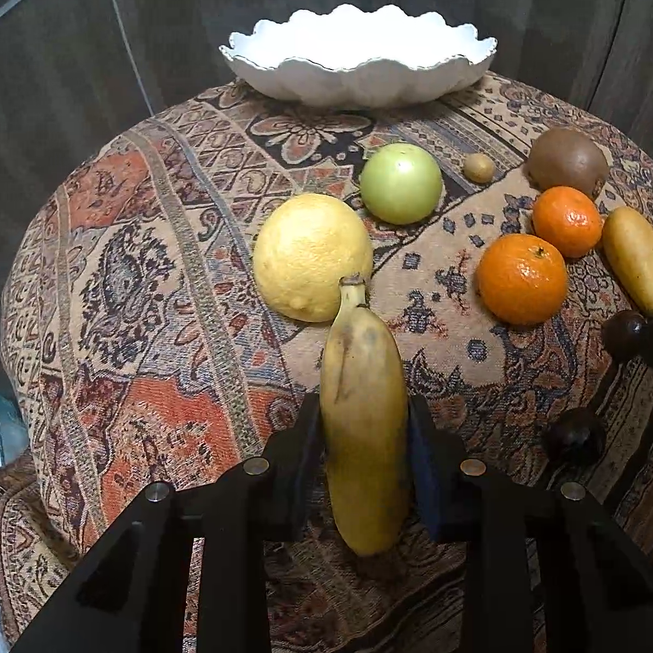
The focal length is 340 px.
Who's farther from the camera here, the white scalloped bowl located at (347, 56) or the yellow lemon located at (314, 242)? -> white scalloped bowl
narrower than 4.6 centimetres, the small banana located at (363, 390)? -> yes
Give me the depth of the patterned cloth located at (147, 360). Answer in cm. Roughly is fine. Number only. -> 15
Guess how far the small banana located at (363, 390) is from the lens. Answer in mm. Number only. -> 103
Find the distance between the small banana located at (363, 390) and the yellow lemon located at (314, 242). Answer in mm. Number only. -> 62
